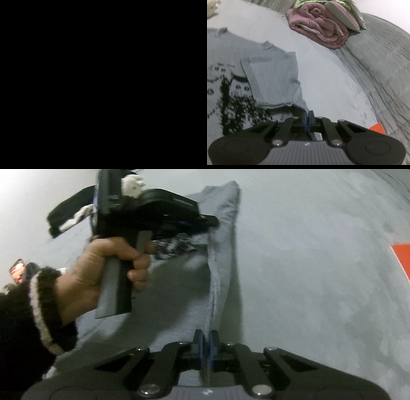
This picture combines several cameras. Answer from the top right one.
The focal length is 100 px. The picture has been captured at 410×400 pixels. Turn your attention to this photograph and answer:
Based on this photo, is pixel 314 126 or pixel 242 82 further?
pixel 242 82

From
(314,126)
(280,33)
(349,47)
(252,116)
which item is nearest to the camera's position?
(314,126)

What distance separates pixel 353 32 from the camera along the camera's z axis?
80.6 cm

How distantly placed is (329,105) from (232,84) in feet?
0.758

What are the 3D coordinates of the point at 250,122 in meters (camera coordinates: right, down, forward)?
(-0.083, 0.056, 0.118)

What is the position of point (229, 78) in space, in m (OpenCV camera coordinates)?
(-0.141, -0.009, 0.141)

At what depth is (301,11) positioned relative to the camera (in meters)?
0.623

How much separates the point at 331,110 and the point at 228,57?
284mm

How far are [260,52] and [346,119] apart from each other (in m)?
0.309

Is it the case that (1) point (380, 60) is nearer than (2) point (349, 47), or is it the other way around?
(1) point (380, 60)

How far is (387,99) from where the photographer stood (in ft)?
1.437

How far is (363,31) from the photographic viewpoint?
0.761 metres

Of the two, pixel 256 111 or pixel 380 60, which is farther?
pixel 380 60

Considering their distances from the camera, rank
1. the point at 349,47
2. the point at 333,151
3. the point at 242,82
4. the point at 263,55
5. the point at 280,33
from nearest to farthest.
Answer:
the point at 333,151
the point at 242,82
the point at 263,55
the point at 280,33
the point at 349,47

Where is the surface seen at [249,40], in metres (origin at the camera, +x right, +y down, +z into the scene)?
(-0.183, -0.136, 0.259)

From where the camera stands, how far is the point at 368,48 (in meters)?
0.657

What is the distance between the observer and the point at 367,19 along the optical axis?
774 mm

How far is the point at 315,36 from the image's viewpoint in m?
0.738

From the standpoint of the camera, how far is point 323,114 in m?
0.225

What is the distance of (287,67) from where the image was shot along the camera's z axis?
252 millimetres

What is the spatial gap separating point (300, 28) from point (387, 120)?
805 millimetres

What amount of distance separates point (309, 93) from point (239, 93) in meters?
0.162

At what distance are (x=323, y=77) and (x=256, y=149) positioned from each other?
1.091ft
